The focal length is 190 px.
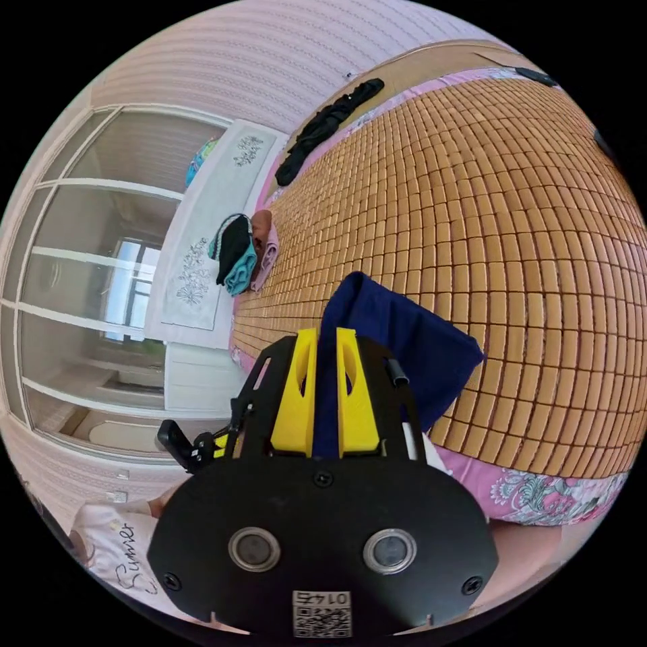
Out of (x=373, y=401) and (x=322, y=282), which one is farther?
(x=322, y=282)

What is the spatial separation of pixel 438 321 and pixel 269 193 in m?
1.313

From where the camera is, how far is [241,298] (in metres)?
1.032

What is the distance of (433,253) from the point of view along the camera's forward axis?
0.251 m

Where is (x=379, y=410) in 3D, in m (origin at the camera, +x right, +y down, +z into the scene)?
(0.023, 0.032, 0.068)

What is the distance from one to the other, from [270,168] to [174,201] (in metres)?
0.804

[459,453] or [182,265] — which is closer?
[459,453]

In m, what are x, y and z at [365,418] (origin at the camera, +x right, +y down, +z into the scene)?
(0.017, 0.034, 0.066)

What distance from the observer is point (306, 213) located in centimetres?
59.2

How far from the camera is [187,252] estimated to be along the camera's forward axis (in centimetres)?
100.5

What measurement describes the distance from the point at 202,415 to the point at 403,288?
4.892ft

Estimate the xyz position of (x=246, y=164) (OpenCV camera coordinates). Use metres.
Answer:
(-0.580, -1.290, 1.085)

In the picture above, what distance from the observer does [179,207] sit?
93.0 centimetres

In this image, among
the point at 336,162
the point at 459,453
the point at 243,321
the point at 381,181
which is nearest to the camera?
the point at 459,453

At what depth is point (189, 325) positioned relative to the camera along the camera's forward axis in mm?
1020

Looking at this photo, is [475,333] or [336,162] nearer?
[475,333]

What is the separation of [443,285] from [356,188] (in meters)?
0.357

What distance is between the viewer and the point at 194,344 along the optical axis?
103.9 cm

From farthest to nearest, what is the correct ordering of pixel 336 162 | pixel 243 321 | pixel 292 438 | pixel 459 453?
pixel 243 321 > pixel 336 162 > pixel 459 453 > pixel 292 438

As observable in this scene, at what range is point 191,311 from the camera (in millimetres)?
1027

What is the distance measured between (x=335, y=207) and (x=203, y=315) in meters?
1.018

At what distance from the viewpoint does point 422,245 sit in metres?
0.270

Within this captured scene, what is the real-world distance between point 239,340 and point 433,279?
0.915m
